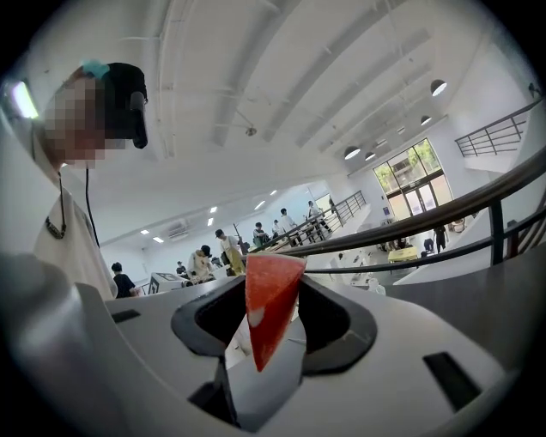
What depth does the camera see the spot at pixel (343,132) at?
Maybe 13.2ft.
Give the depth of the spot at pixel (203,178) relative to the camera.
8.1ft or so.
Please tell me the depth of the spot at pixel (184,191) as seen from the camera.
That's 7.2ft.
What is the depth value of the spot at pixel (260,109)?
7.7ft, roughly.
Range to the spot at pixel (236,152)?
Approximately 9.9ft.
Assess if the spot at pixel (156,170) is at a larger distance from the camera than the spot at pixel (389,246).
No.
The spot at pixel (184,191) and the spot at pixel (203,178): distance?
Estimated: 1.7ft.
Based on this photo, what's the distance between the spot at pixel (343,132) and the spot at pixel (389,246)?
It comes to 19.0ft.
